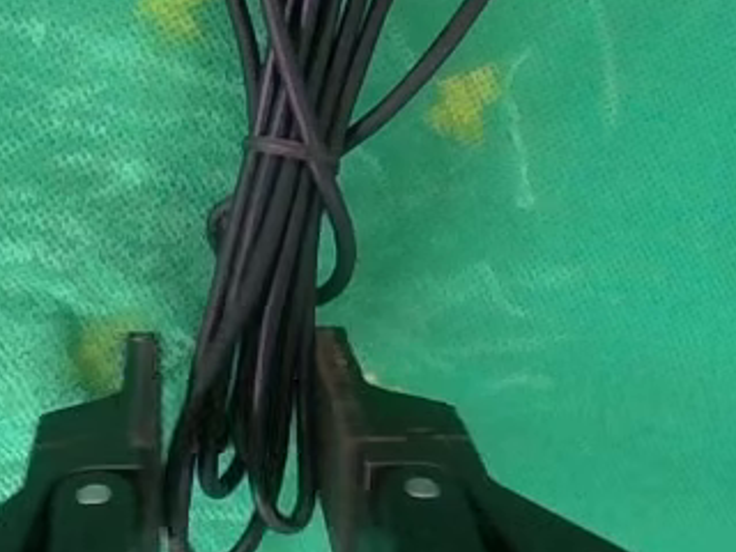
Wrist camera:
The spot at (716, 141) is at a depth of 21.0 cm.
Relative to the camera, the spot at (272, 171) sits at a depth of 13.7 cm.
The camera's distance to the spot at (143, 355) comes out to 13.6 cm.
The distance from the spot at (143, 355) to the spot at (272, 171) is 3.1 cm.
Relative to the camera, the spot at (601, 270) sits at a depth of 20.5 cm.
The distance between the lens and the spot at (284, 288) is 14.1 cm.
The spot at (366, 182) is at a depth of 18.0 cm.
